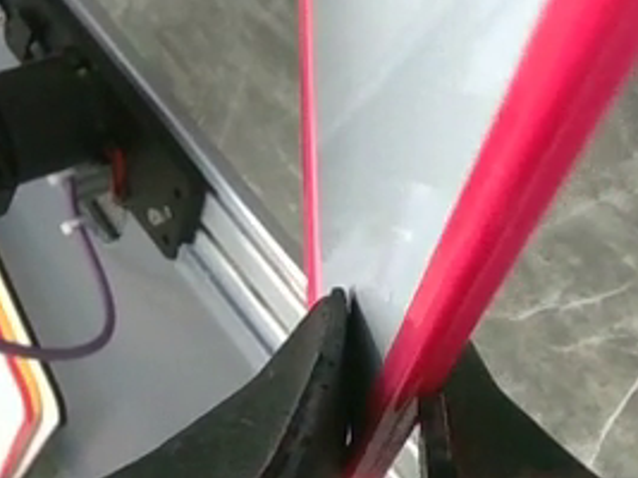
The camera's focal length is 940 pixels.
- Which one's further back, the spot at pixel (132, 397) or the spot at pixel (211, 433)?
- The spot at pixel (132, 397) is further away.
- Which one's further back, the spot at pixel (103, 96) or the spot at pixel (63, 331)?
- The spot at pixel (63, 331) is further away.
- Which one's further back, the spot at pixel (180, 130) or the spot at pixel (603, 409)?
- The spot at pixel (180, 130) is further away.
- What's the distance from my viewpoint to the spot at pixel (586, 166)?
- 300 millimetres.
- Please compute the straight-line distance between the spot at pixel (211, 433) and the spot at pixel (63, 331).
- Roughly 663 millimetres in a straight line.
- How much is the distance from the spot at pixel (586, 166) to the spot at pixel (180, 130)?
- Looks like 257 millimetres.
